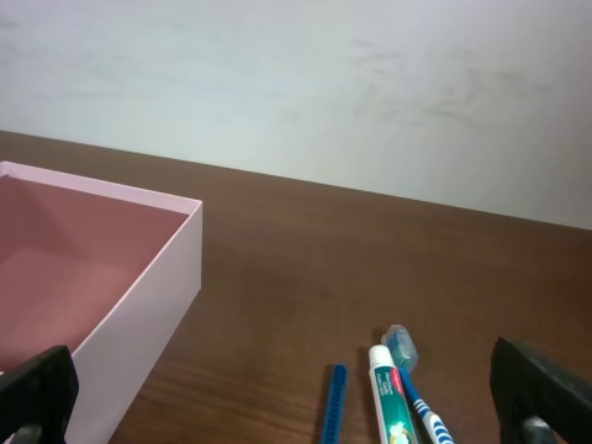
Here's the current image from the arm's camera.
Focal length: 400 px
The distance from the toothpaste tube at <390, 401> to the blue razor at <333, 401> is 39 millimeters.
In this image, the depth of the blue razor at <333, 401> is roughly 285 millimeters.
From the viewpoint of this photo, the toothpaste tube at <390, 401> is 272 millimeters away.
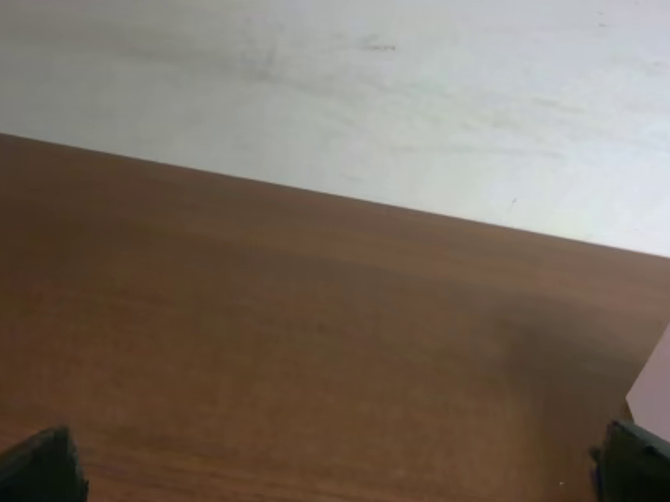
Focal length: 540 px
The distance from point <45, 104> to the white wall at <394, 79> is 405 millimeters.
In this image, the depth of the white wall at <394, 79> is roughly 564 millimeters.
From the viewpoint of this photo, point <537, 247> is 587 millimeters away.
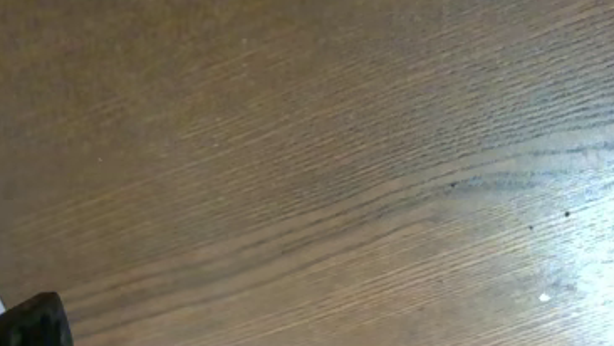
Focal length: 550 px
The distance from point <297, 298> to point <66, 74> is 148 millimeters.
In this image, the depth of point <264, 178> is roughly 251 millimeters.
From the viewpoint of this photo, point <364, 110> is 237 millimeters away.
